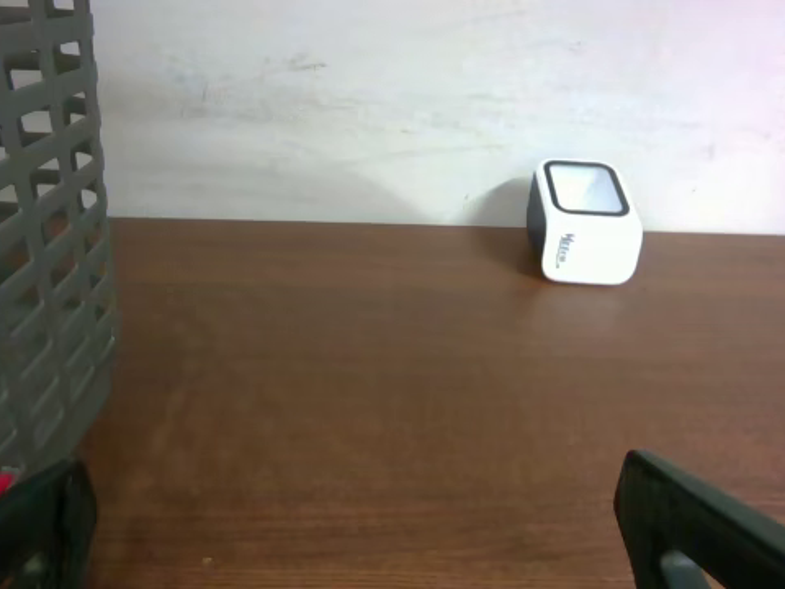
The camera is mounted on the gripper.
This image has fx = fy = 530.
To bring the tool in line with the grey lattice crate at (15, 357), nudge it left.
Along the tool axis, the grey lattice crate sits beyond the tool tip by 12 centimetres.
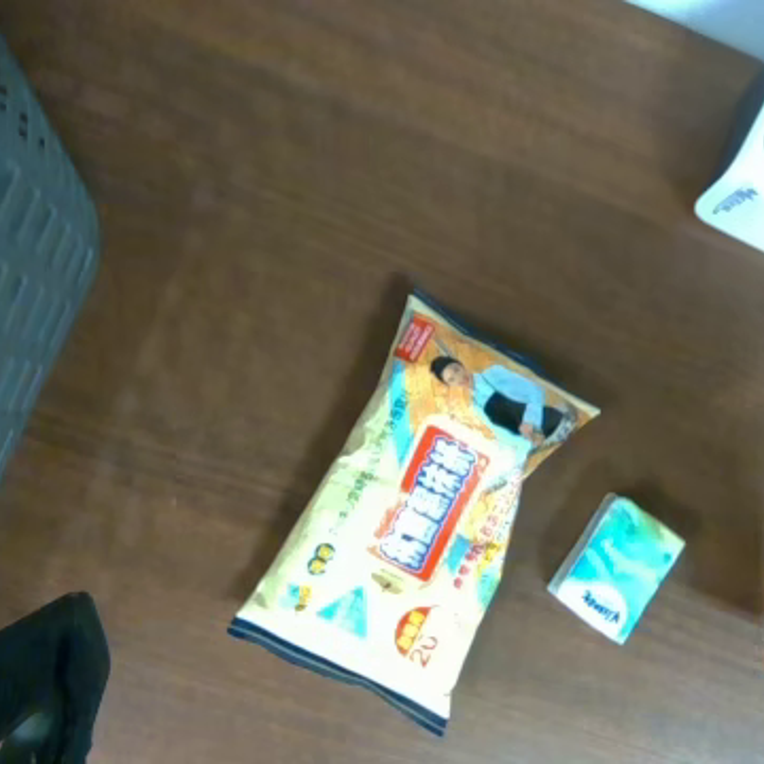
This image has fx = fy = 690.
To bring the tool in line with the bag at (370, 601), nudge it left.
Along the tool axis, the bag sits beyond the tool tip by 23 centimetres.
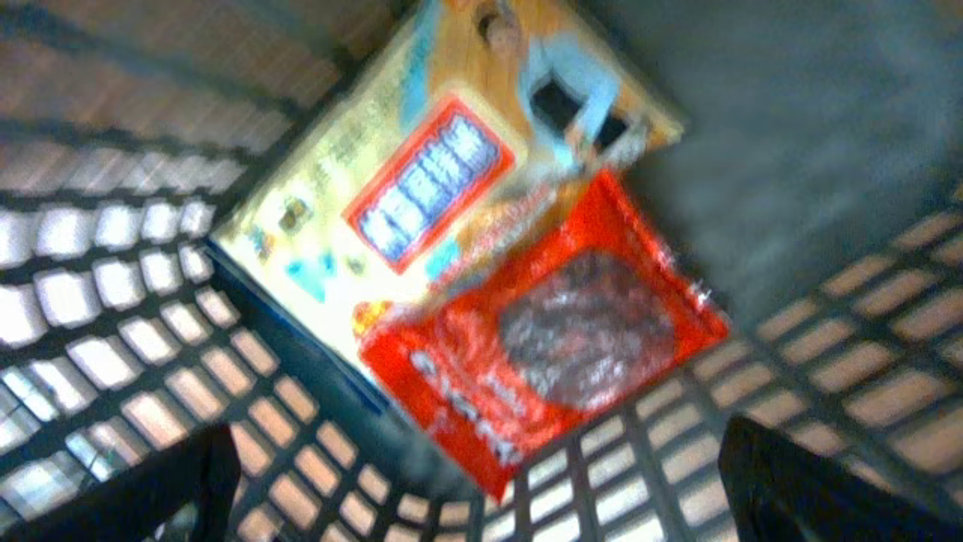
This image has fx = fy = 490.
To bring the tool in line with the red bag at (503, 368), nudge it right.
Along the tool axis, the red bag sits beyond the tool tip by 15 centimetres.
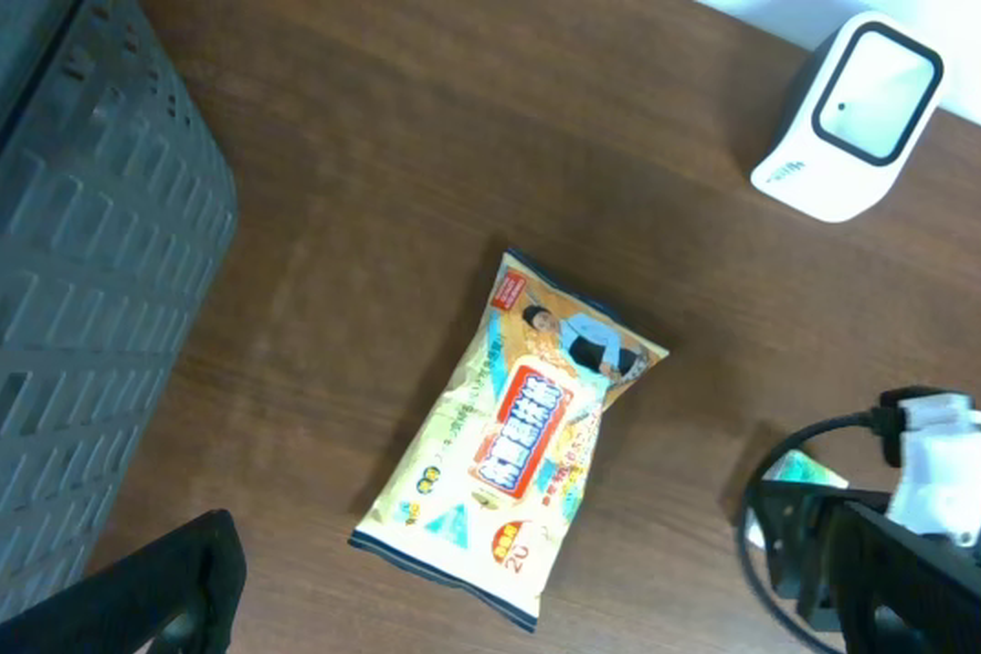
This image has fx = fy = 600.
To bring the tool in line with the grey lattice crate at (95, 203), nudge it left.
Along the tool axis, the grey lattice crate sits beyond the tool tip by 16 centimetres.
